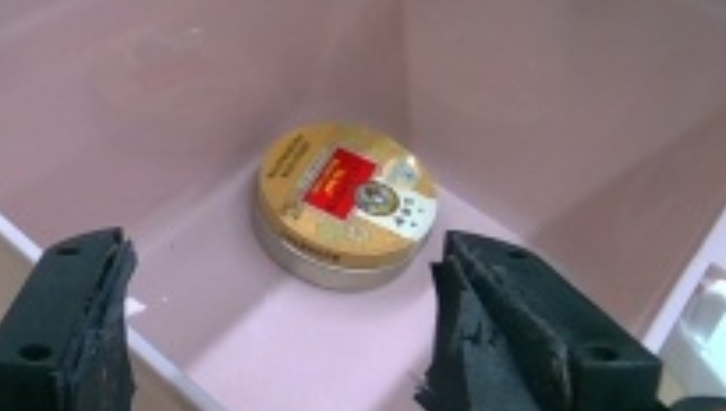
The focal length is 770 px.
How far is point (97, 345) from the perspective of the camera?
0.08 m

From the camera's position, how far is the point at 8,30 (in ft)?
0.59

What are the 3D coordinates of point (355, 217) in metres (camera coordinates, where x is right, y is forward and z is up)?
(-0.004, 0.290, -0.005)

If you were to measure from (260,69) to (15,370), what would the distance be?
0.24 m

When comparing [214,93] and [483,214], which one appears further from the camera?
[483,214]

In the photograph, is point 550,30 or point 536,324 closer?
point 536,324

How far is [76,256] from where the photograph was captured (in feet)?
0.30

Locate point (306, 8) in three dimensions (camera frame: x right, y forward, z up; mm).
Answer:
(-22, 298, 74)

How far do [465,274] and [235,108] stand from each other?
205mm

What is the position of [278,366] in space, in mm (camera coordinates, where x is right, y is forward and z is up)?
(-30, 265, -56)

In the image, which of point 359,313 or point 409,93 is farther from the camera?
point 409,93

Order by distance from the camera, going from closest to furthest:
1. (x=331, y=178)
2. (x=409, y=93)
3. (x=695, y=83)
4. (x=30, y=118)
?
(x=30, y=118) < (x=695, y=83) < (x=331, y=178) < (x=409, y=93)

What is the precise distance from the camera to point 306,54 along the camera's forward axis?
31.5 centimetres

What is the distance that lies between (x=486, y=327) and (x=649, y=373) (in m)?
0.02

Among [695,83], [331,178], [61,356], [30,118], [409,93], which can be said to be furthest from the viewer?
[409,93]

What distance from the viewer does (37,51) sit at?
192 mm

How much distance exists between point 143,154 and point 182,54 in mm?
37

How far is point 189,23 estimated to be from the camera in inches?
9.53

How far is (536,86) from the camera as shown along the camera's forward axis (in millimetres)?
303

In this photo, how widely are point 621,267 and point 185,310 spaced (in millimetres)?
164

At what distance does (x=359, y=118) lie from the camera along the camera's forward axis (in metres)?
0.35

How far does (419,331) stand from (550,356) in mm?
210

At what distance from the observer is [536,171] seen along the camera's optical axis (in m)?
0.32
